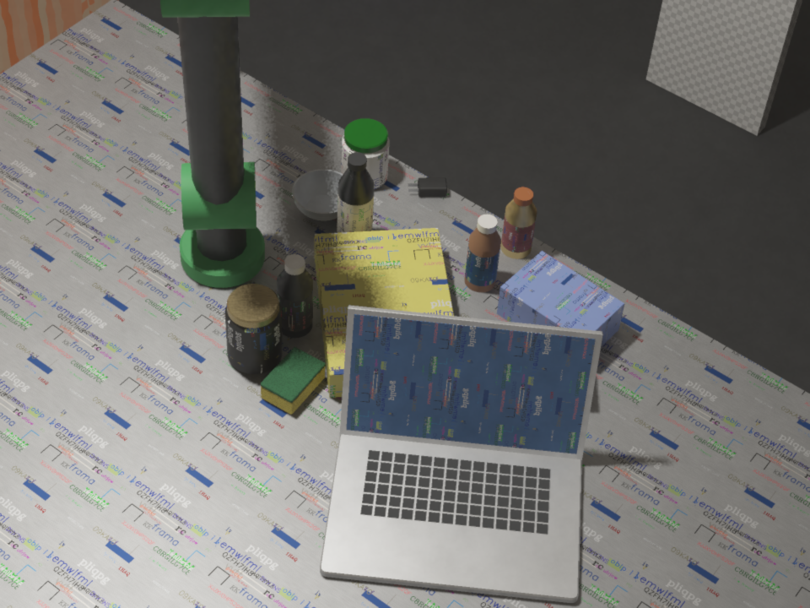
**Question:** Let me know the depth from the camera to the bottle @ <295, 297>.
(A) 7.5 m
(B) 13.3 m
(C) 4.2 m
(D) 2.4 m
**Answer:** D

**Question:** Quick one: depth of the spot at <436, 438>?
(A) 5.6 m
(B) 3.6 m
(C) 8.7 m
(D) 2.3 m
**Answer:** D

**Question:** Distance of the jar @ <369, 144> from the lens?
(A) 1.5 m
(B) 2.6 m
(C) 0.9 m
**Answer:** B

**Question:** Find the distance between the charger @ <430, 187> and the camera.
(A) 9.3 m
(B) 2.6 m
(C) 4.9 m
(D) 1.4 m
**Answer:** B

